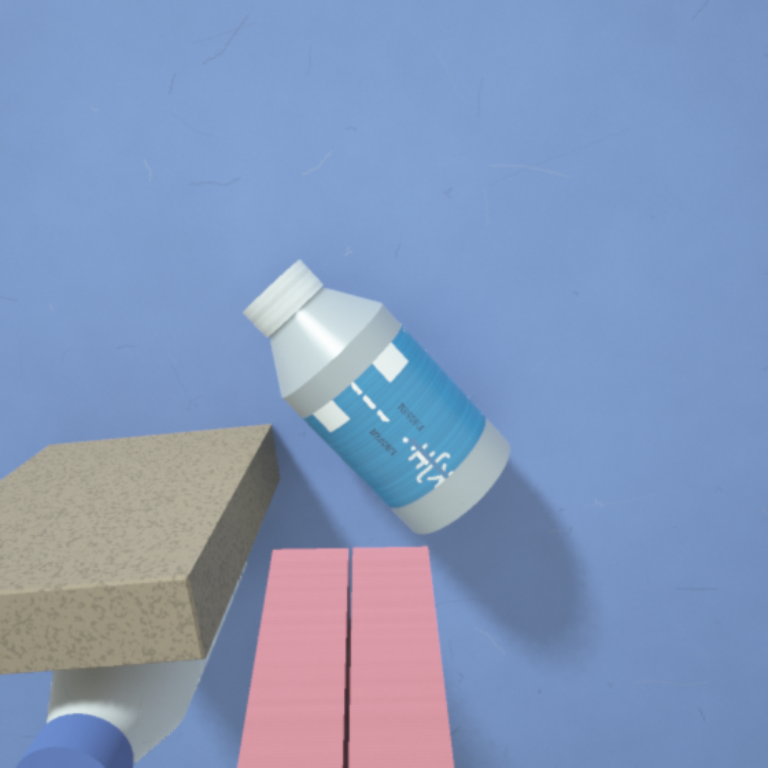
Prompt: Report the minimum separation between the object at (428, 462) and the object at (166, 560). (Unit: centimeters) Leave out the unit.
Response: 2.2

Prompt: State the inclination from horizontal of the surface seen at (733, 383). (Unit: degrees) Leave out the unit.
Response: 0

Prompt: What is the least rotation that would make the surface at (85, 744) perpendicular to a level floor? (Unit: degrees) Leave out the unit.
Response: 1

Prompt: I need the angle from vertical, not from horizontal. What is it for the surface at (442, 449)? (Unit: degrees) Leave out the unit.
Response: 67

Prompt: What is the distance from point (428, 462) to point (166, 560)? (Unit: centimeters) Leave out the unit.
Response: 10.0

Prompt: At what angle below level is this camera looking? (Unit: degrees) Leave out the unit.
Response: 74

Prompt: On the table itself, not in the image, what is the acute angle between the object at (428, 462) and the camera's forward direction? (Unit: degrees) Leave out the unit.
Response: 47

